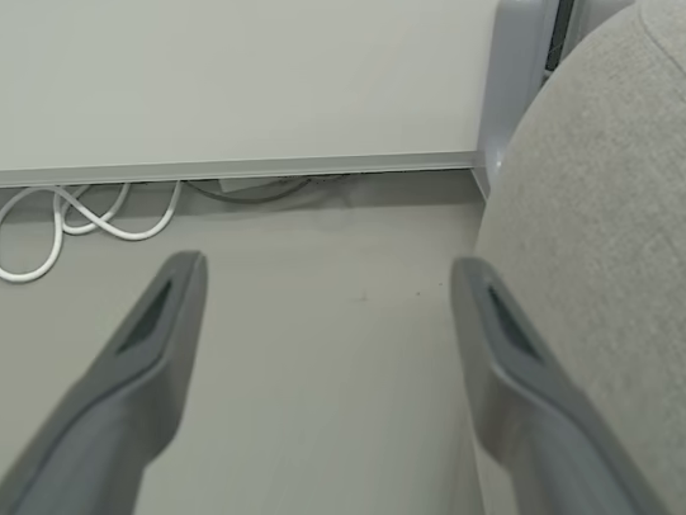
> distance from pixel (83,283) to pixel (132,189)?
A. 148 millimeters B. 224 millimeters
A
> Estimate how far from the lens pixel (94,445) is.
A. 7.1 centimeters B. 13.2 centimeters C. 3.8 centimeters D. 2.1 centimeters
A
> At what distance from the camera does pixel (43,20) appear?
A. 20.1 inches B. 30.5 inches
A
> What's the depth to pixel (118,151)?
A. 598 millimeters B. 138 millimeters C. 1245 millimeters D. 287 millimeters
A
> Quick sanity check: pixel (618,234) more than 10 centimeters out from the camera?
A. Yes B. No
A
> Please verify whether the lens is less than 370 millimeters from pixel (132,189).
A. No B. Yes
A
